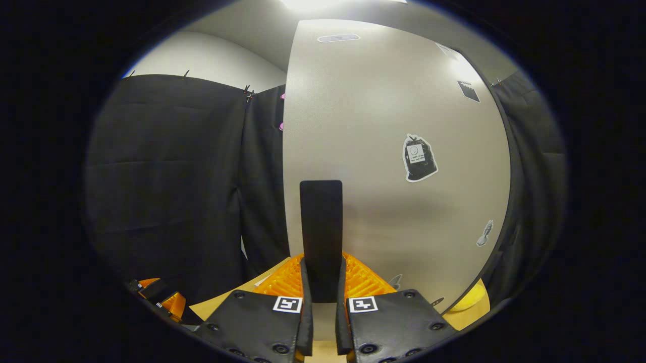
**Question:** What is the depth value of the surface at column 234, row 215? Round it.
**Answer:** The depth is 37 in.

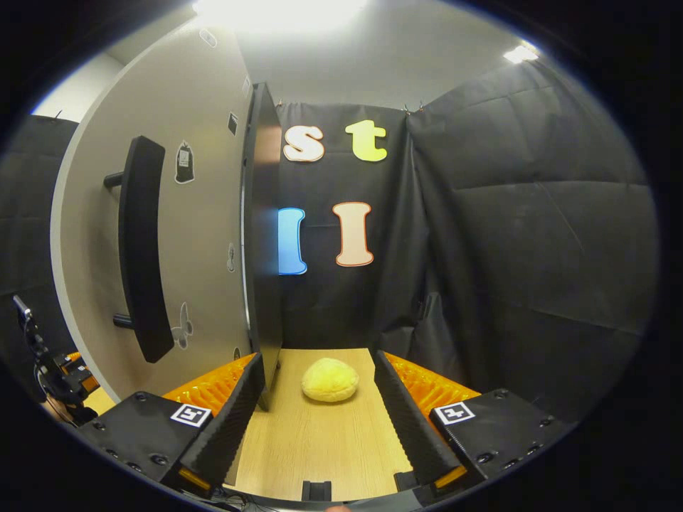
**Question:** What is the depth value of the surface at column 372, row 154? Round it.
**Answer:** The depth is 37 in.

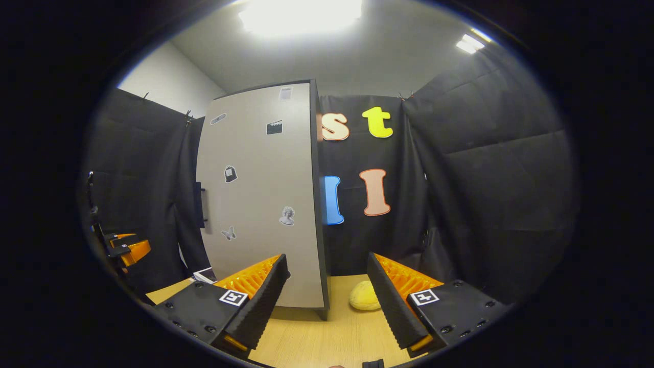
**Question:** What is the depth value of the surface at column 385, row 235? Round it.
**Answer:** The depth is 35 in.

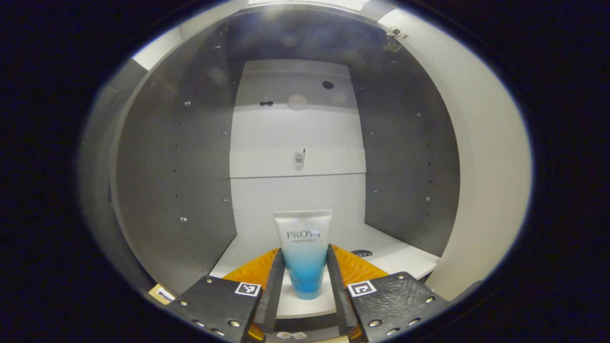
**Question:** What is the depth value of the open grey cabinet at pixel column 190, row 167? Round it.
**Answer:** The depth is 7 in.

